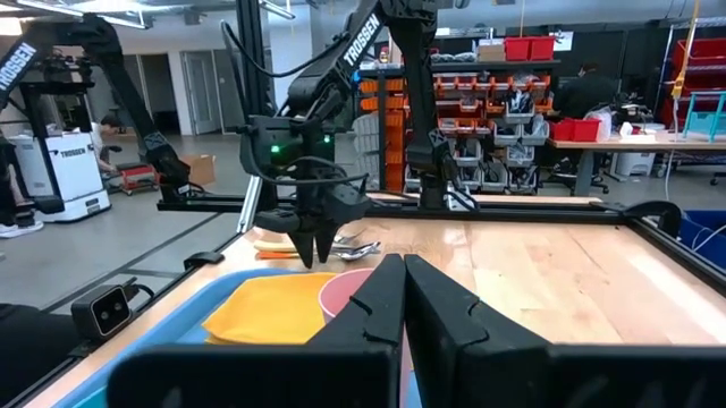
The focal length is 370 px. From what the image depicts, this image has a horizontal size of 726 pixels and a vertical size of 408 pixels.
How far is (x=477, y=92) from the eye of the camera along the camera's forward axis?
8.047 ft

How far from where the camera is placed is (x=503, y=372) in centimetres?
4.2

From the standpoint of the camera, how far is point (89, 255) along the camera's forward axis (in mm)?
2632

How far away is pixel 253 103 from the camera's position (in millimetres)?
753

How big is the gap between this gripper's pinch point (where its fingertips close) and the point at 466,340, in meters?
0.05

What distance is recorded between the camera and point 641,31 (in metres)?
3.98

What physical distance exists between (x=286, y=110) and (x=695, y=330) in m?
0.56

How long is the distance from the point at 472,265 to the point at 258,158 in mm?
352

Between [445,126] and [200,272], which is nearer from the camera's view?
[200,272]

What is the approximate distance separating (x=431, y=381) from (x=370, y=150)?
9.810 feet

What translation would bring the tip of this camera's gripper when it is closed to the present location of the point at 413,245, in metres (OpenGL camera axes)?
(0.075, -0.051, -0.536)

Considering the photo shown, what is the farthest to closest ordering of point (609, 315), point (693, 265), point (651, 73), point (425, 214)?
1. point (651, 73)
2. point (425, 214)
3. point (693, 265)
4. point (609, 315)

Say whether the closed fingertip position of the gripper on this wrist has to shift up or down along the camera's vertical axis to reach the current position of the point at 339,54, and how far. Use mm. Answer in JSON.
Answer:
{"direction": "up", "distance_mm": 228}

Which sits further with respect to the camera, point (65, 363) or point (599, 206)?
point (599, 206)

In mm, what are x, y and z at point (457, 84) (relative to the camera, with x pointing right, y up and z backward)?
(624, 814, -2458)

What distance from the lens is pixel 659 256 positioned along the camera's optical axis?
57.6 cm

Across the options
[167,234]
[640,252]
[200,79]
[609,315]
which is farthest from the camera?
[200,79]

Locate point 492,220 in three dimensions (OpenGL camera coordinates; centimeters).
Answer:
(26.3, -3.0, -75.2)

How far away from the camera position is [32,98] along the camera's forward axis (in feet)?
9.78

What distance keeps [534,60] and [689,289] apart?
6.923 feet

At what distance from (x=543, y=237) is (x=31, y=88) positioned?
12.944 feet

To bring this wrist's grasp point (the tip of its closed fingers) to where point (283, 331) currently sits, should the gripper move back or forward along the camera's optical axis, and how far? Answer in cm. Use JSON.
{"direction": "forward", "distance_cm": 30.1}

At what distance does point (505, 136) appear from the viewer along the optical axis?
2.42m

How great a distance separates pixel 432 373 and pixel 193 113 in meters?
5.62

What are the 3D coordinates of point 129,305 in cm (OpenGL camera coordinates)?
(-28.9, -12.3, -44.8)

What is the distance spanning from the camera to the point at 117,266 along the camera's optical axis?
243.9cm

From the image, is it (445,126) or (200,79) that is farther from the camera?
(200,79)
